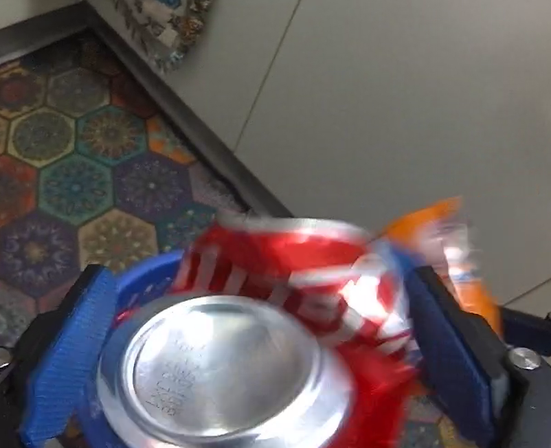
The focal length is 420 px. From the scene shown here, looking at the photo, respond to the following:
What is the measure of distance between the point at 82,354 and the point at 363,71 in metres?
0.382

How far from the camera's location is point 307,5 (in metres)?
0.401

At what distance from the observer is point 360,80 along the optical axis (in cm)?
40.4

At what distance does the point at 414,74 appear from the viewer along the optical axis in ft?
1.170

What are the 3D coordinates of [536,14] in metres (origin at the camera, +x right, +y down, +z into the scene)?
(0.210, -0.154, 0.256)

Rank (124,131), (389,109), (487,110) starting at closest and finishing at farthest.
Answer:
(487,110)
(389,109)
(124,131)

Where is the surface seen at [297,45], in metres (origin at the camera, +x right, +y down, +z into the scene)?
(0.026, -0.198, 0.441)

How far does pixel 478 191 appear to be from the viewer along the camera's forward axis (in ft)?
1.243

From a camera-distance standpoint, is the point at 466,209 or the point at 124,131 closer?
the point at 466,209

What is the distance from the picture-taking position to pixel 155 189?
668 millimetres

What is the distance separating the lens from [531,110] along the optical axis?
30.3cm

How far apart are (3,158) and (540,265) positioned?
78.5cm

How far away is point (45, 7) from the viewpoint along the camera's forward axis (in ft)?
2.086

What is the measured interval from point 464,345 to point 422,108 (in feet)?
1.096

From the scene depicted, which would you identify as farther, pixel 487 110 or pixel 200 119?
pixel 200 119

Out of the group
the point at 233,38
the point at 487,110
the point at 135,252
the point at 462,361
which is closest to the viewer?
the point at 462,361

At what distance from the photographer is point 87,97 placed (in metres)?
0.723

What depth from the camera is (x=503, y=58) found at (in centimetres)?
29.5

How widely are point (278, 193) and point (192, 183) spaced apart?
0.167m

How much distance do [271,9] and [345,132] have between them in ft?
0.546

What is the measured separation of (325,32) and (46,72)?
61.7 centimetres

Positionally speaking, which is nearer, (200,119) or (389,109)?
(389,109)

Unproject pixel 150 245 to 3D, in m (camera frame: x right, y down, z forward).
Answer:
(-0.187, 0.036, 0.618)
